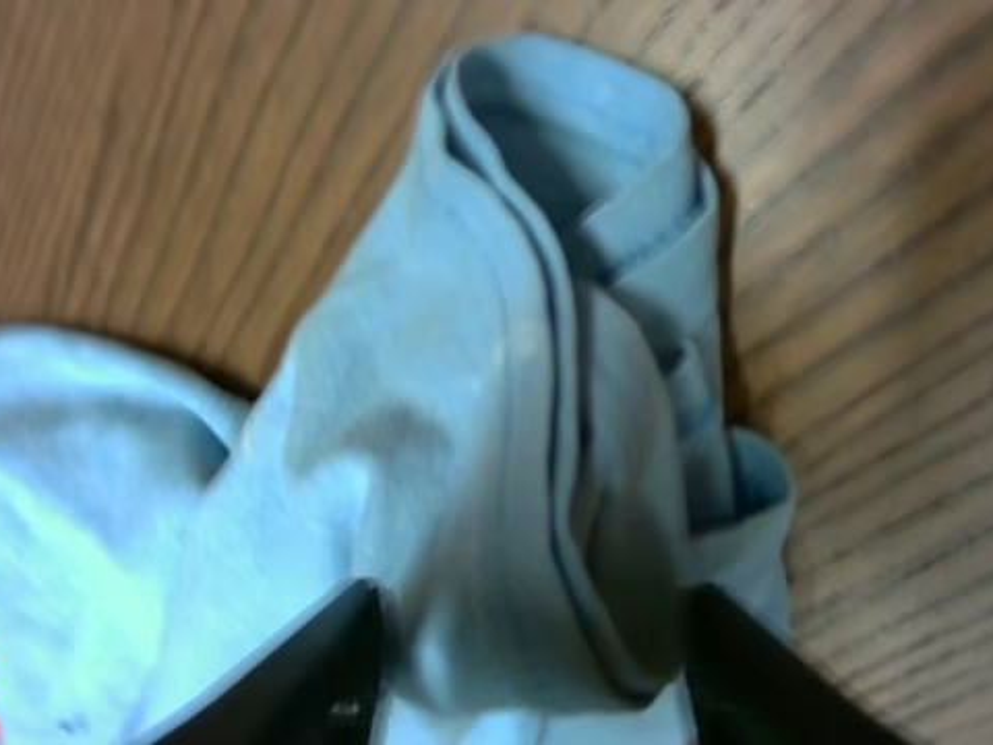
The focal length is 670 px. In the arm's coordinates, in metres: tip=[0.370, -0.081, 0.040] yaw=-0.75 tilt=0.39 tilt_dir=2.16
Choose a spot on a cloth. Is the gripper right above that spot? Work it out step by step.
Cloth: at (485, 456)
Going straight down, the gripper lands at: (530, 616)
Error right in the image ≈ -0.008 m
Error up in the image ≈ 0.022 m
Image right, in the arm's axes = (cos(yaw), sin(yaw)) = (cos(-0.75), sin(-0.75)) = (0.732, -0.682)
Image up, in the arm's axes = (-sin(yaw), cos(yaw)) = (0.682, 0.732)
Move = error right × image right + error up × image up = -0.008 × (0.732, -0.682) + 0.022 × (0.682, 0.732) = (0.009, 0.022) m
New position = tip + move = (0.370, -0.081) + (0.009, 0.022) = (0.379, -0.059) m
Distance to move = √(0.009² + 0.022²) = 0.024 m
Lined up (within 0.02 m)? 0.024 ≥ 0.02, so no
